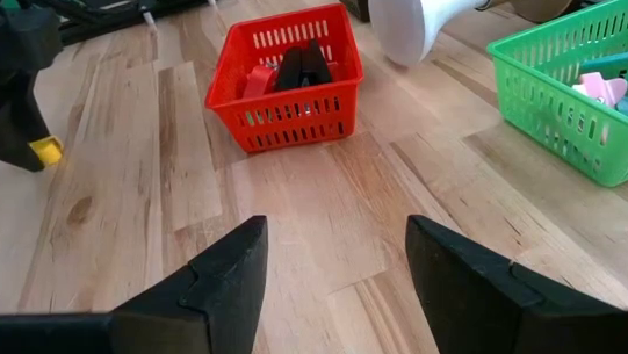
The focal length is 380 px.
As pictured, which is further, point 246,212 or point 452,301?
point 246,212

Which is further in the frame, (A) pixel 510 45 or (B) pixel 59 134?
(B) pixel 59 134

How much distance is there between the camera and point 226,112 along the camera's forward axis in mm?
272

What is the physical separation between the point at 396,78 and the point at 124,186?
0.261 meters

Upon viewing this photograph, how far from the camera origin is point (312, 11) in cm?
35.3

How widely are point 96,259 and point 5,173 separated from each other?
198 mm

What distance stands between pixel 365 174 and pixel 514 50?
5.40 inches

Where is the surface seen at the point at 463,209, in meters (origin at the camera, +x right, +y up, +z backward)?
(0.092, -0.020, -0.233)

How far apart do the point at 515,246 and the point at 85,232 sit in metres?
0.292

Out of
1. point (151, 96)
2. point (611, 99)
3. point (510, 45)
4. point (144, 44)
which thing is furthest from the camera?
point (144, 44)

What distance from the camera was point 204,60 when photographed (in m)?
0.468

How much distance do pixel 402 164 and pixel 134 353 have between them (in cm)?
25.0

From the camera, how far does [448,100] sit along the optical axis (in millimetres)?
317

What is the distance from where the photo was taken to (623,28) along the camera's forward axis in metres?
0.286

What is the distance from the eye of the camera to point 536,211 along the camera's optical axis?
219 mm

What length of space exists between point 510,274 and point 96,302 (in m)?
0.242

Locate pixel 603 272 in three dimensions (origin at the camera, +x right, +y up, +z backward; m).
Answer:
(0.142, -0.047, -0.188)

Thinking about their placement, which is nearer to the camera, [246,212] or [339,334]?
[339,334]

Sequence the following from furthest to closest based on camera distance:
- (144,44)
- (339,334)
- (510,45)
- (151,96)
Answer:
(144,44), (151,96), (510,45), (339,334)

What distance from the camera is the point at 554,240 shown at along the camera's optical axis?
204 mm

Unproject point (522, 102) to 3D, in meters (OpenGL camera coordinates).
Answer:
(0.140, 0.050, -0.254)

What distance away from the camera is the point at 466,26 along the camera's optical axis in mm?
407

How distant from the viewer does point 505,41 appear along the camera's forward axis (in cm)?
25.9
